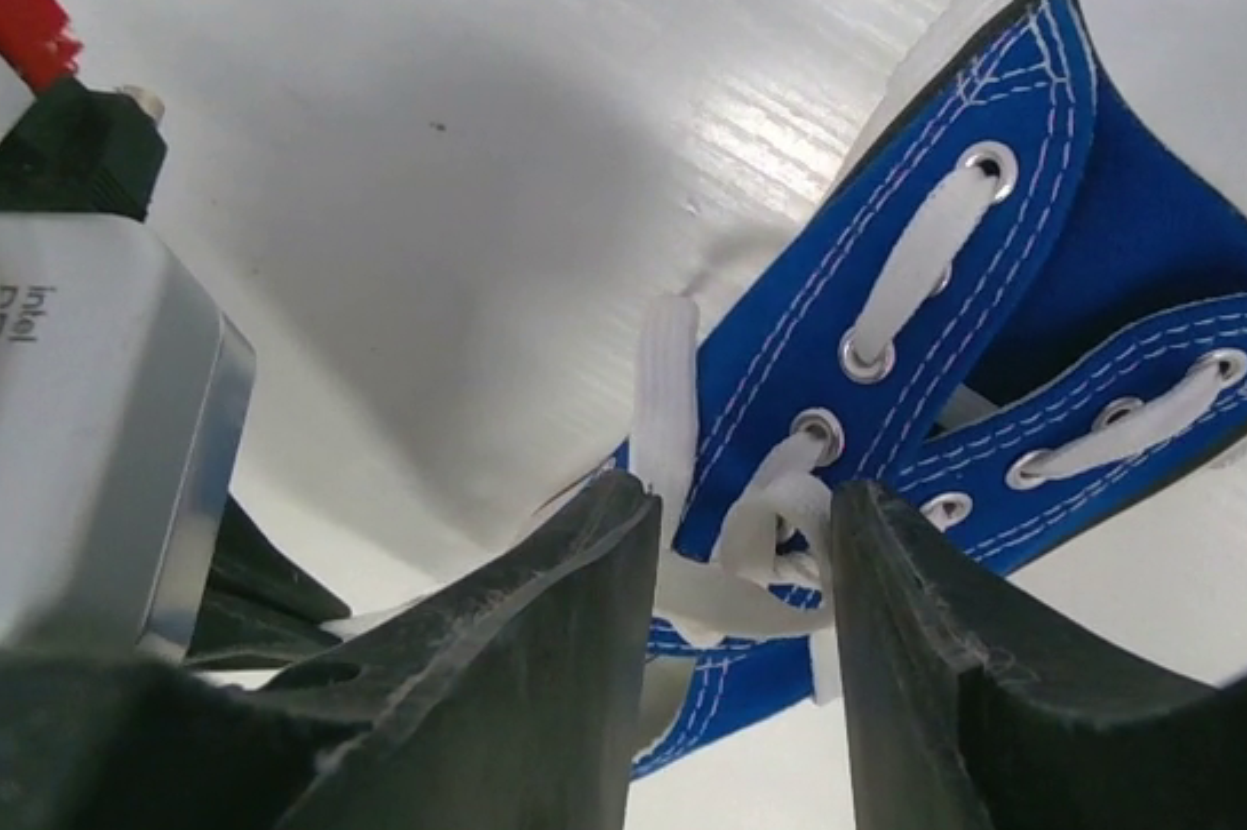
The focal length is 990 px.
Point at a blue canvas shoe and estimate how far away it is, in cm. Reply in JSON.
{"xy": [1145, 216], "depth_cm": 15.0}
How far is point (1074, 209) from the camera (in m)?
0.15
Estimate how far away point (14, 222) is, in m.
0.08
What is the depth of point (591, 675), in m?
0.09
